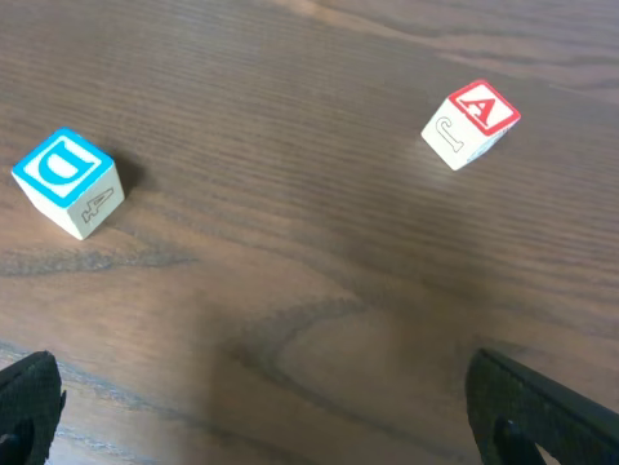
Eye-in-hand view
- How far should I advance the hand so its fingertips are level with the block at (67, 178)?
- Roughly 86 millimeters
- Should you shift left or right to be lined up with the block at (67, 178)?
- Left
